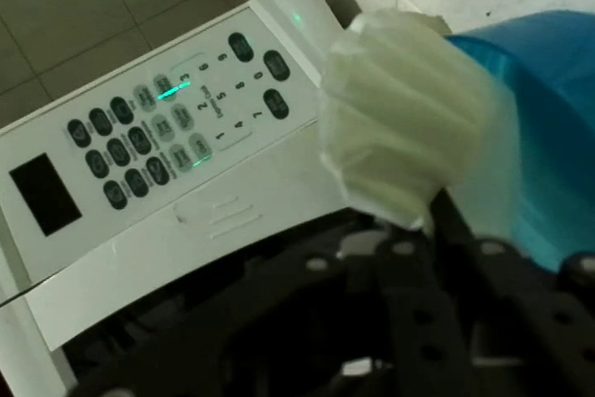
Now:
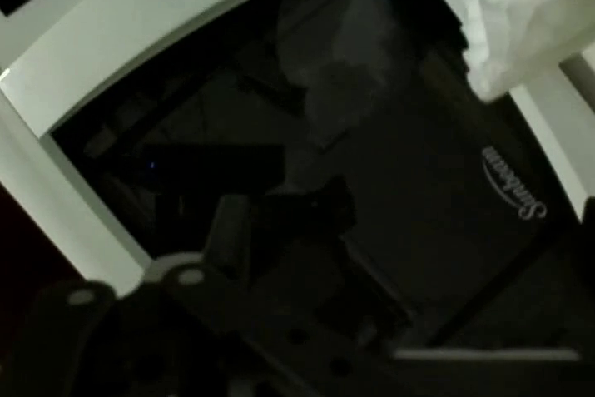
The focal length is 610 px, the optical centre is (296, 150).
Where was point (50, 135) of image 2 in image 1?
[61, 349]
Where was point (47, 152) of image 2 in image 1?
[55, 365]
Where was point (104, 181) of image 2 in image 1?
hidden
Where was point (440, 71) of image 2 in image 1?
hidden
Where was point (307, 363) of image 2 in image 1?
on the gripper
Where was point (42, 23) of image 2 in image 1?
[75, 245]
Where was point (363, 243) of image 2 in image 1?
out of view
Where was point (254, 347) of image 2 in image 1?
on the gripper
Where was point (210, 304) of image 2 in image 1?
on the gripper
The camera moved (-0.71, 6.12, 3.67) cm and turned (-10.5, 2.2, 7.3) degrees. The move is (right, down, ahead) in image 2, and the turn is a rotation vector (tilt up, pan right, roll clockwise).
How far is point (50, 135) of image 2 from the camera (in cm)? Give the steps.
In image 1: (61, 349)
Lens distortion: small
Corrected for the turn = (61, 349) rotated by (10.5, -2.2, -7.3) degrees = (65, 262)
Parallax in y = 262 - 135 = 127 px
Pixels from centre = 262 - 150 = 112 px
Depth = (focal length * move down - pixels from centre * move ahead) / parallax = (610 * 6.12 - 112 * 3.67) / 127 = (3733.2 - 411.04) / 127 = 3322.16 / 127 = 26.2 cm
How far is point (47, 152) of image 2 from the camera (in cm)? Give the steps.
In image 1: (55, 365)
Lens distortion: small
Corrected for the turn = (55, 365) rotated by (10.5, -2.2, -7.3) degrees = (62, 277)
Parallax in y = 277 - 152 = 125 px
Pixels from centre = 277 - 150 = 127 px
Depth = (focal length * move down - pixels from centre * move ahead) / parallax = (610 * 6.12 - 127 * 3.67) / 125 = (3733.2 - 466.09) / 125 = 3267.11 / 125 = 26.1 cm
